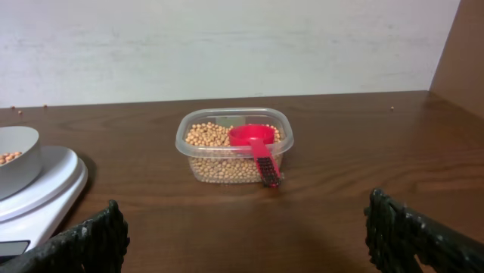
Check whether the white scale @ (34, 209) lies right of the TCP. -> No.
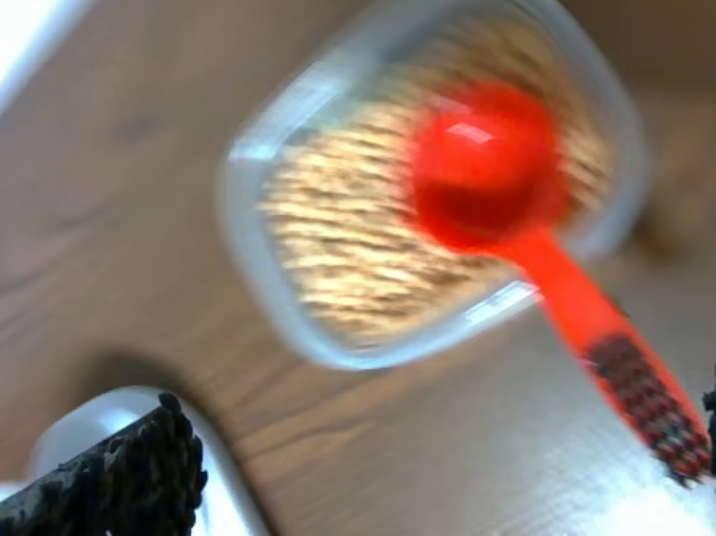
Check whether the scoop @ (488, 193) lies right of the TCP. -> Yes.
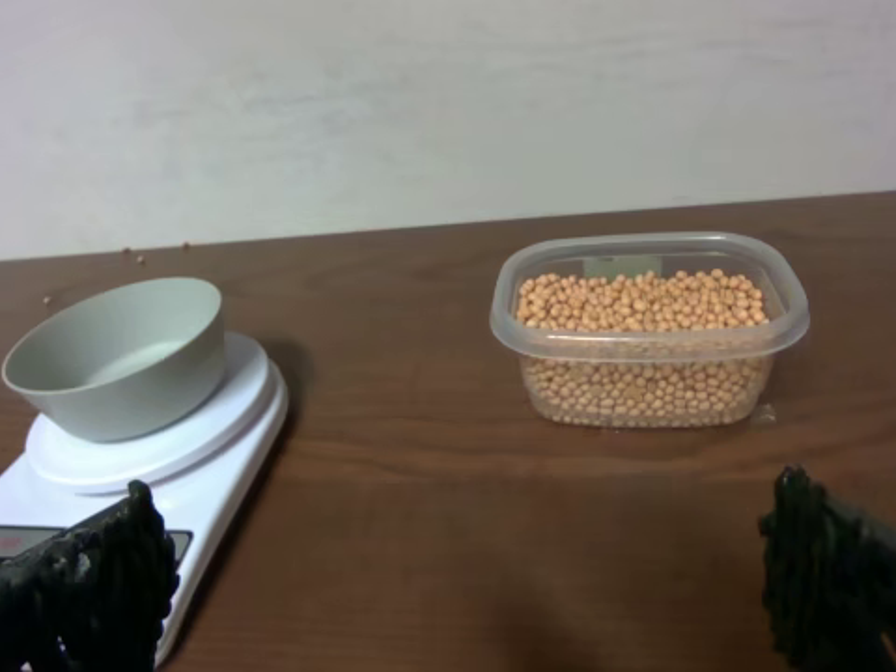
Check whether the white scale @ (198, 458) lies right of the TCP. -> No.
